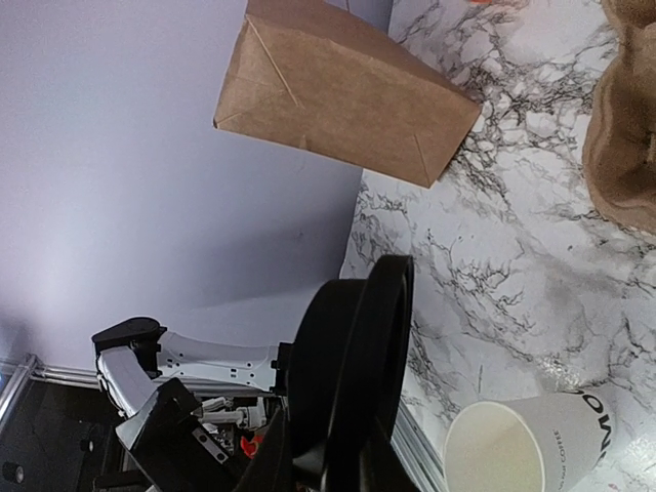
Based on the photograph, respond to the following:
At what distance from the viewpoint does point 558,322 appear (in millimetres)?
236

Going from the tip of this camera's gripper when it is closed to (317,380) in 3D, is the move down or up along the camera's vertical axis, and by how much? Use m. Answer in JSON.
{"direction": "up", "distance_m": 0.020}

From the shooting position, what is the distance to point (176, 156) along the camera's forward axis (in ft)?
1.982

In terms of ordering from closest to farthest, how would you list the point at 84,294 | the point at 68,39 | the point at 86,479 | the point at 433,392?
the point at 433,392, the point at 68,39, the point at 84,294, the point at 86,479

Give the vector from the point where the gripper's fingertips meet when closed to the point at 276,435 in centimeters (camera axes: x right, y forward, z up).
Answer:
(-1.1, -1.8, 0.6)

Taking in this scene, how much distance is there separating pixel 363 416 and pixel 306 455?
18 mm

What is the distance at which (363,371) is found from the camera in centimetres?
7.2

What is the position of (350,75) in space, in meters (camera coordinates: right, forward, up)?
(0.028, 0.299, 0.153)

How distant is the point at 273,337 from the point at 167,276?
0.284 m

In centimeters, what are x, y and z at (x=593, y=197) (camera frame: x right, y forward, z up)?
(16.4, 16.7, 2.7)

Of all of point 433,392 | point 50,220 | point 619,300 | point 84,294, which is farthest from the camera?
point 84,294

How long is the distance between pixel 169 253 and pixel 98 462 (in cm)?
459.8

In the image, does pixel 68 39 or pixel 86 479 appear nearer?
pixel 68 39

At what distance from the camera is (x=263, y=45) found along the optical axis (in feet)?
0.871

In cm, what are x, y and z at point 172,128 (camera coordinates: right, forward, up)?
(-26.7, 58.5, 20.9)

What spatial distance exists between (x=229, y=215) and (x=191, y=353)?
0.915 feet

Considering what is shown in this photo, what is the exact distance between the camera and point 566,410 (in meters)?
0.159

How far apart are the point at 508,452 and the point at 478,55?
39.3 cm

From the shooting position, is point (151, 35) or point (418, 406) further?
point (151, 35)

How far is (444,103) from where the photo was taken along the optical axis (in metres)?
0.329

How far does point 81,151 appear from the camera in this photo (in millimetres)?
547

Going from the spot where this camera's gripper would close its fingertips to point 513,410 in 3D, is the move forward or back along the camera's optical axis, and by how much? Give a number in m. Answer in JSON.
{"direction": "forward", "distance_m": 0.060}

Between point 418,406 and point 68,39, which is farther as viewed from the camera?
point 68,39

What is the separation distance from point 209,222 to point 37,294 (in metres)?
0.443

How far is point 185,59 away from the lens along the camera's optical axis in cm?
54.6

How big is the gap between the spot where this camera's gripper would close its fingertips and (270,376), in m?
0.447

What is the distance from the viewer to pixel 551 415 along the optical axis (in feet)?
0.500
